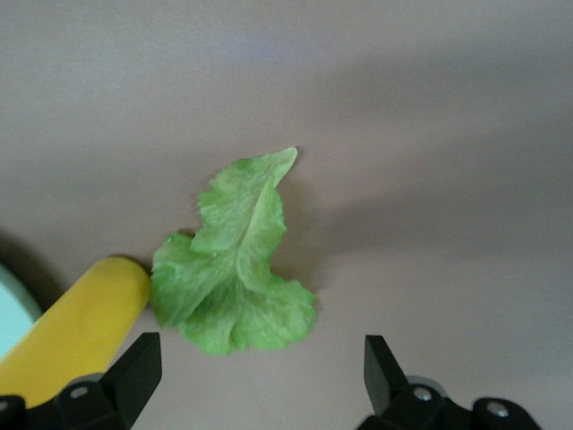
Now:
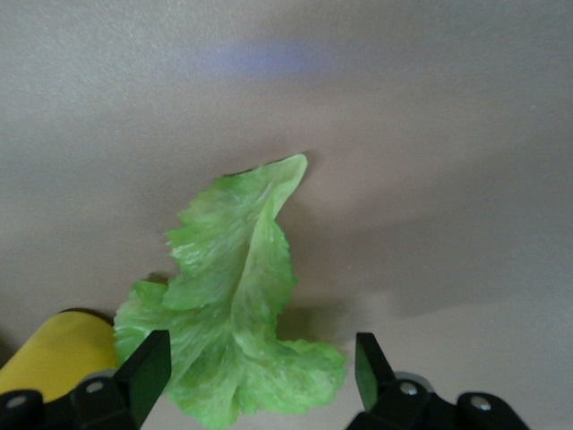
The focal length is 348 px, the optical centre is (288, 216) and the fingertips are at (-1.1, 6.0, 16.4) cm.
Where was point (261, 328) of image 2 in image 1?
[259, 266]
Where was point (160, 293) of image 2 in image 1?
[188, 241]
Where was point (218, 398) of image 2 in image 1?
[221, 328]
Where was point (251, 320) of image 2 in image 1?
[252, 261]
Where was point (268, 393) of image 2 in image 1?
[257, 329]
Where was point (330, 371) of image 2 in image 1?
[306, 311]
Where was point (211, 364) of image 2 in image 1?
[217, 302]
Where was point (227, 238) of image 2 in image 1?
[240, 203]
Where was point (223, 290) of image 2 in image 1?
[233, 241]
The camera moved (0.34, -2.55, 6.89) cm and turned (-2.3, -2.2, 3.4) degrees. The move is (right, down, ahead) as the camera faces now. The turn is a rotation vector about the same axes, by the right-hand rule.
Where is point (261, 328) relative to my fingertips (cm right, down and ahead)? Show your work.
Same point in image 1: (259, 266)
Lens distortion: small
Corrected for the turn = (259, 266) rotated by (2.3, 2.2, -3.4) degrees = (275, 253)
Parallax in y = 253 - 328 = -75 px
Pixels from centre = 253 - 216 = 37 px
Depth = (focal length · move down - pixels from centre · move ahead) / parallax = (348 · (-2.55) - 37 · 6.89) / (-75) = (-887.4 - 254.93) / (-75) = -1142.33 / (-75) = 15.2 cm
Right of the camera = (x - centre x) · depth / focal length = (261 - 288) · 15.2 / 348 = -1.2 cm
Down from the camera = (y - centre y) · depth / focal length = (328 - 216) · 15.2 / 348 = 4.9 cm
From the fingertips = (right, down, depth) - fingertips = (-1.2, 4.9, 15.2) - (-1.1, 6.0, 16.4) = (-0.1, -1.1, -1.2) cm
Would closing now pinch that exact spot? maybe
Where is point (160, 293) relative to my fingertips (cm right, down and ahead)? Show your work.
Same point in image 1: (188, 241)
Lens distortion: small
Corrected for the turn = (188, 241) rotated by (2.3, 2.2, -3.4) degrees = (204, 232)
Parallax in y = 232 - 293 = -61 px
Pixels from centre = 232 - 216 = 16 px
Depth = (focal length · move down - pixels from centre · move ahead) / parallax = (348 · (-2.55) - 16 · 6.89) / (-61) = (-887.4 - 110.24) / (-61) = -997.64 / (-61) = 16.4 cm
Right of the camera = (x - centre x) · depth / focal length = (160 - 288) · 16.4 / 348 = -6.0 cm
Down from the camera = (y - centre y) · depth / focal length = (293 - 216) · 16.4 / 348 = 3.6 cm
From the fingertips = (right, down, depth) - fingertips = (-6.0, 3.6, 16.4) - (-1.1, 6.0, 16.4) = (-4.9, -2.4, 0.0) cm
Would closing now pinch that exact spot? no
